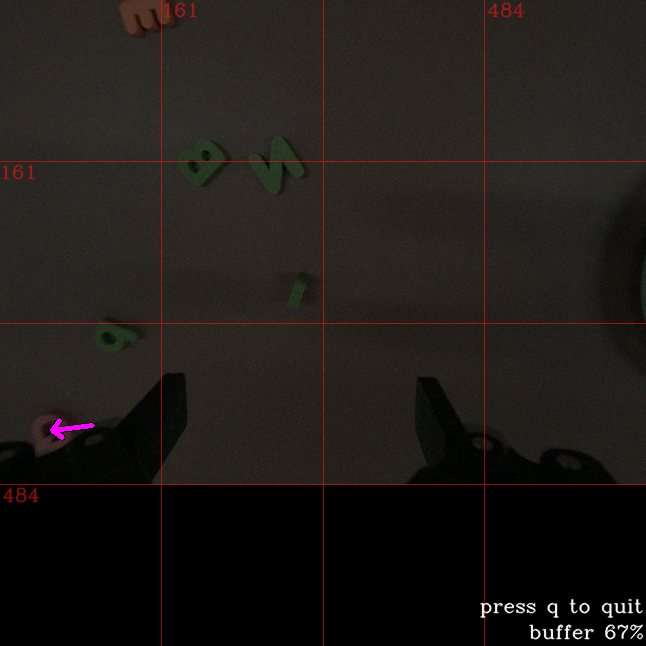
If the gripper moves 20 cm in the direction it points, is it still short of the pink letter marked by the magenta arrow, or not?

No

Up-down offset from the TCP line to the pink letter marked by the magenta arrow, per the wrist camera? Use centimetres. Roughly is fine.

down by 11

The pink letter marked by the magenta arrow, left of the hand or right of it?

left

